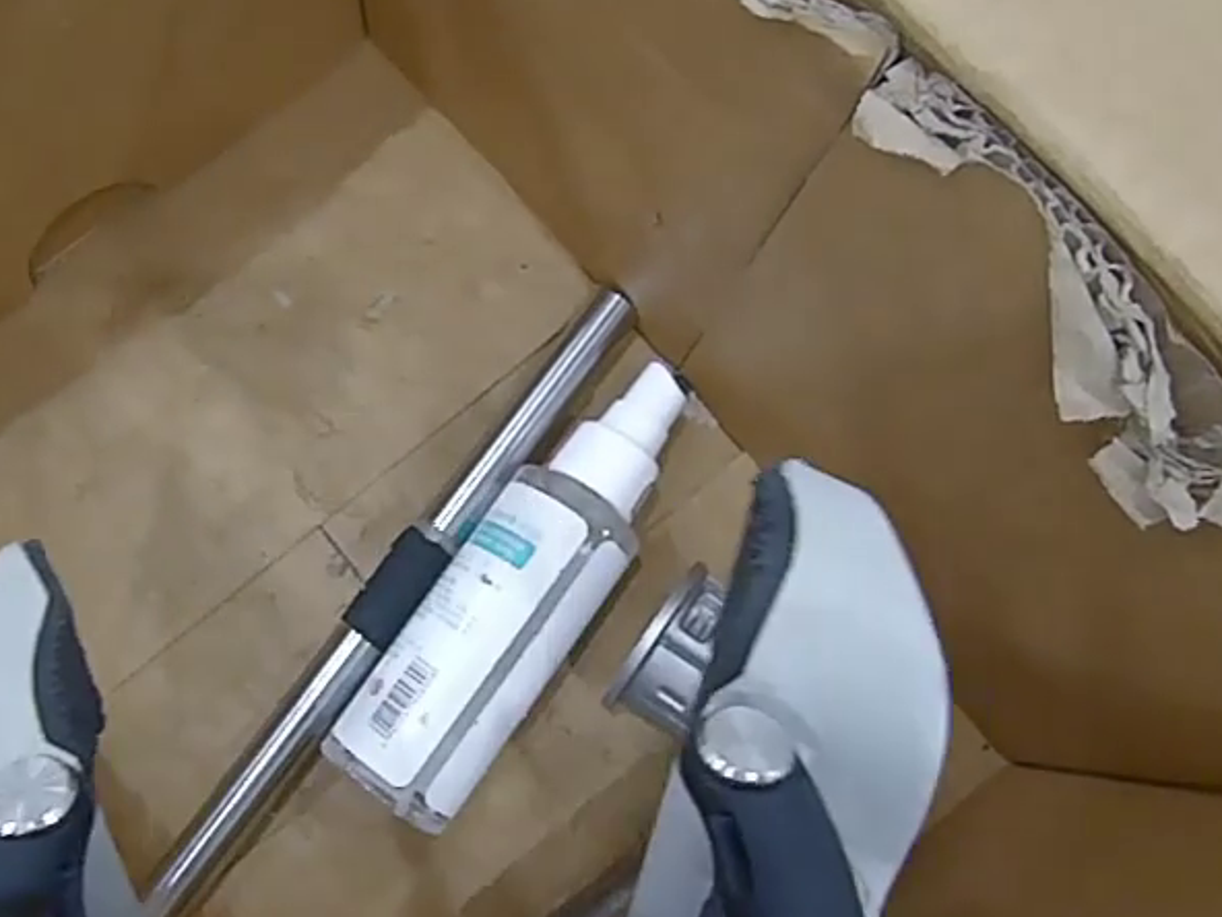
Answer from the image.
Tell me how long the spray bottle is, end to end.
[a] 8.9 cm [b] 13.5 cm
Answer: [b] 13.5 cm
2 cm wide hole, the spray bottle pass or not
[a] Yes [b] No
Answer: [b] No
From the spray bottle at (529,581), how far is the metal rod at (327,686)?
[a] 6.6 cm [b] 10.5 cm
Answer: [a] 6.6 cm
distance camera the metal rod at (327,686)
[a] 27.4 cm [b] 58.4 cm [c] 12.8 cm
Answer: [a] 27.4 cm
